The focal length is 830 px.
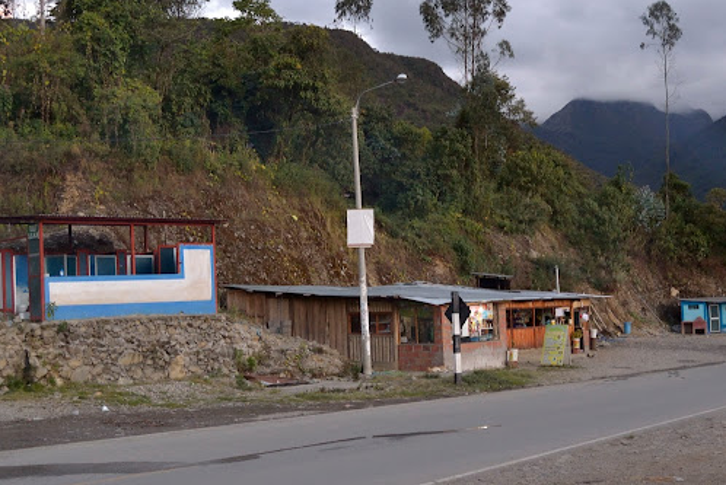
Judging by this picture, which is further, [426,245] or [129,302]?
[426,245]

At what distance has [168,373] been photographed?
22.4m

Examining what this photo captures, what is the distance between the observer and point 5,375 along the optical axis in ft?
64.2

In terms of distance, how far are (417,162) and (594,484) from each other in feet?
127

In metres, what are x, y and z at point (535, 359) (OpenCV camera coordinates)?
(6.85, 4.63, 32.32)

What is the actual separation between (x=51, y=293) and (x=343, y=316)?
967 cm

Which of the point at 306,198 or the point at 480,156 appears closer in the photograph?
the point at 306,198

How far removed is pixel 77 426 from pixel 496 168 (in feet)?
137

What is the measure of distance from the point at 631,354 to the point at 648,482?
28.4 metres

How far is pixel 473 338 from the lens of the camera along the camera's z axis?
28.9 metres

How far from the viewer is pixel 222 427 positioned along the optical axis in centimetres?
1571

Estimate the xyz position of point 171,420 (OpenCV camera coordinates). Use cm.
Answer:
(-385, 359, 1682)

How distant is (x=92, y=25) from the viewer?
3524cm

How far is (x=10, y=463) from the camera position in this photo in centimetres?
1179

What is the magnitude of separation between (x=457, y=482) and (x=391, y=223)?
33.8 metres

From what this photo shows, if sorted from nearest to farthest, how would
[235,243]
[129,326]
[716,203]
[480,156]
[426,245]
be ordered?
[129,326], [235,243], [426,245], [480,156], [716,203]

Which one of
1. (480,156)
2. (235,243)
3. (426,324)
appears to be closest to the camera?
(426,324)

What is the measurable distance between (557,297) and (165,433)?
72.4 ft

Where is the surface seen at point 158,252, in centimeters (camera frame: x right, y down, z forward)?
(-651, 33, 2671)

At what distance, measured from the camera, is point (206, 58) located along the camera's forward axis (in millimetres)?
41207

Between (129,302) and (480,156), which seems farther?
(480,156)

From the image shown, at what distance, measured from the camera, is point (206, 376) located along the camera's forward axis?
22932 millimetres

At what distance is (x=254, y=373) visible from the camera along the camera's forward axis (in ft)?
78.8
